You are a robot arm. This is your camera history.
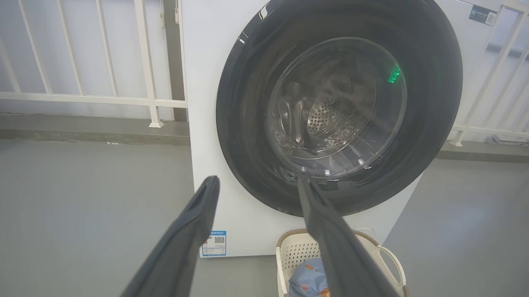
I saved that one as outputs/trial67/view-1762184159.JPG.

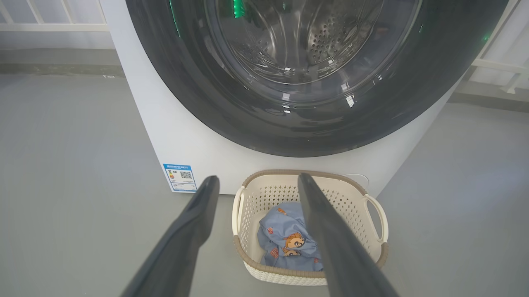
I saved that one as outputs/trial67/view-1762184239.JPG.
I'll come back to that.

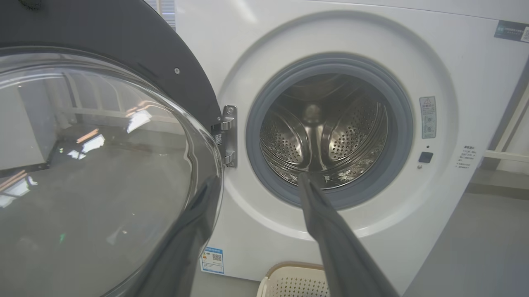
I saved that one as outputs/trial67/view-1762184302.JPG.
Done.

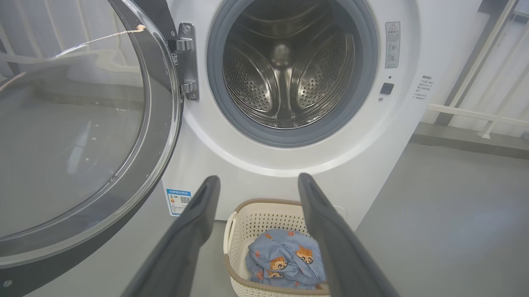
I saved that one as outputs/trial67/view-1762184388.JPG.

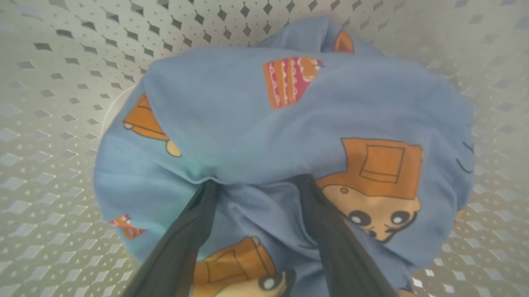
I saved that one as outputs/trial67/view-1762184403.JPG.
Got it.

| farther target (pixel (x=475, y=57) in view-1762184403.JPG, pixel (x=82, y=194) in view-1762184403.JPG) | pixel (x=82, y=194) in view-1762184403.JPG |
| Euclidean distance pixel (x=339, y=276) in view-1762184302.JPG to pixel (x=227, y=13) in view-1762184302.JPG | 37.0cm |
